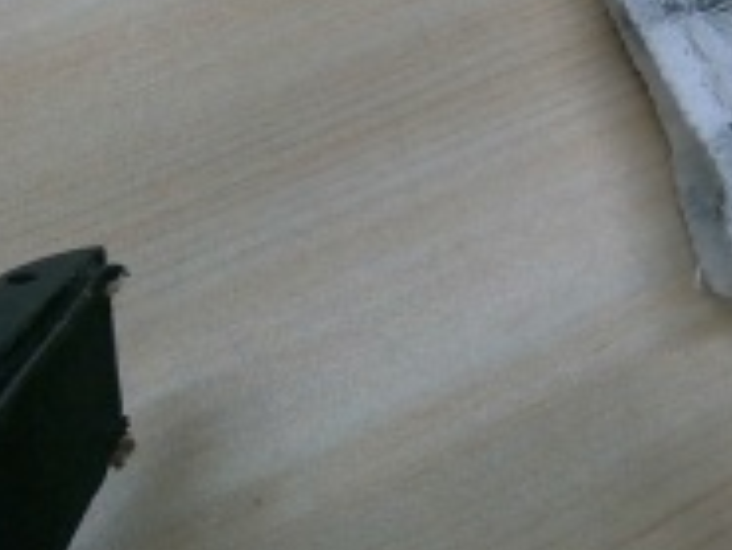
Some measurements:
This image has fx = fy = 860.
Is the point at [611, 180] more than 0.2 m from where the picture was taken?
No.
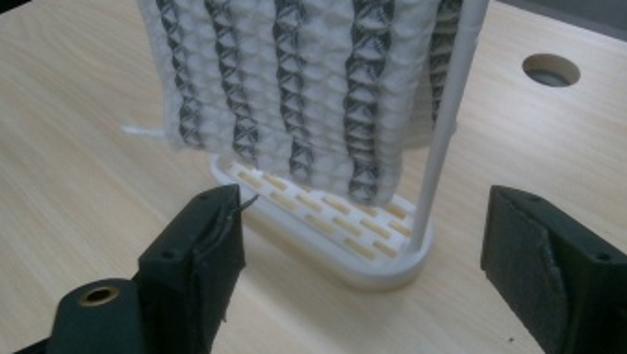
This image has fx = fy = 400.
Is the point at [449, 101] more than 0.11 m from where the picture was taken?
Yes.
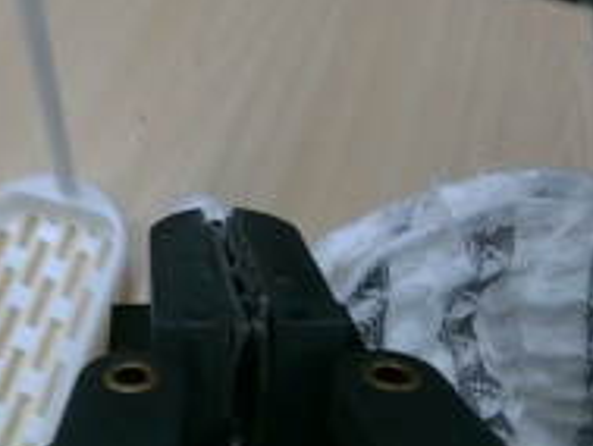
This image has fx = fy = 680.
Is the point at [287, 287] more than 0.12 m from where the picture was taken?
No.
